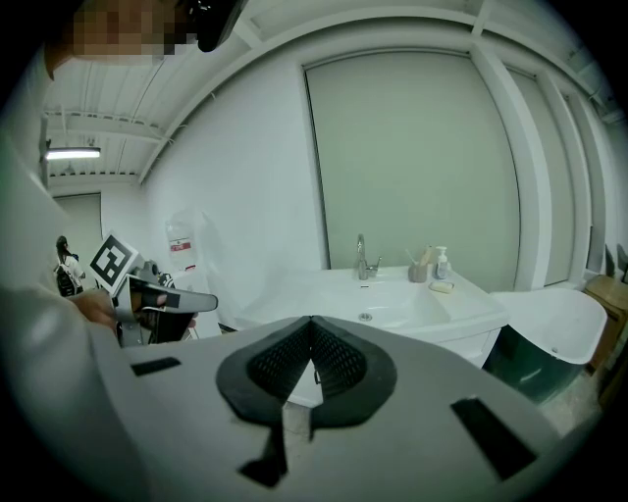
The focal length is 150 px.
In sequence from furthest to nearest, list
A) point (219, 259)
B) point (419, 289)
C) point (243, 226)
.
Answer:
point (219, 259)
point (243, 226)
point (419, 289)

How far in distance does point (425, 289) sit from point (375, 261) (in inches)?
15.05

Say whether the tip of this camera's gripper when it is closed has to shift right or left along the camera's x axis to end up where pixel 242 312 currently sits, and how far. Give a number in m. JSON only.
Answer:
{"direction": "left", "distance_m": 0.284}

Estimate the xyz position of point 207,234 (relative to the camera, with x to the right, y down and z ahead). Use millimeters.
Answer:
(-1052, -117, 1303)

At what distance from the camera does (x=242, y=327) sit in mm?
516

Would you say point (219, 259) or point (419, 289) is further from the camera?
point (219, 259)

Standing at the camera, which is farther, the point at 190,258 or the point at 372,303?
the point at 190,258

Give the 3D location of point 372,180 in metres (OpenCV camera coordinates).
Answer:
(0.380, -0.420, 0.867)

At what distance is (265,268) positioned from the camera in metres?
1.094

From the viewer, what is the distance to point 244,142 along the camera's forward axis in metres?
0.991

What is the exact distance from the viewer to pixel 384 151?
806 millimetres

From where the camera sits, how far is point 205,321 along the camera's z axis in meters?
1.195

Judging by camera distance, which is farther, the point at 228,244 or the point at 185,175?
the point at 185,175

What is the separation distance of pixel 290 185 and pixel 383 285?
2.648ft

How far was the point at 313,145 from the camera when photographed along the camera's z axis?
0.923 m

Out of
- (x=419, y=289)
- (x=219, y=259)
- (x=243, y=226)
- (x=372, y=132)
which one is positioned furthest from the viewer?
(x=219, y=259)

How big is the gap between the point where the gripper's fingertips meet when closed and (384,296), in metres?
0.729

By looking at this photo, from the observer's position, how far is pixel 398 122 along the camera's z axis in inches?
28.69

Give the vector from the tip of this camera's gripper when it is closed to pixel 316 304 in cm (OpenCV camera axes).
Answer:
(2.5, 23.6, 60.4)

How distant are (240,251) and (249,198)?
438mm

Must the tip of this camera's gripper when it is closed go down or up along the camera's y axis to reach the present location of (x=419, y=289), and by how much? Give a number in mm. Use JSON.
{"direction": "down", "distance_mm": 162}

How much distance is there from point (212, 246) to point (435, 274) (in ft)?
5.766

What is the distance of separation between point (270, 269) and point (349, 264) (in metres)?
0.580

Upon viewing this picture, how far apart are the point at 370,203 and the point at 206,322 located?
1.788 metres

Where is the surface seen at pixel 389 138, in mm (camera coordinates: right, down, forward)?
(495, -701, 778)

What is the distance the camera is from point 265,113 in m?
0.890

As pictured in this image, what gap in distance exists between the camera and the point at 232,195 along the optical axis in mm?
1108
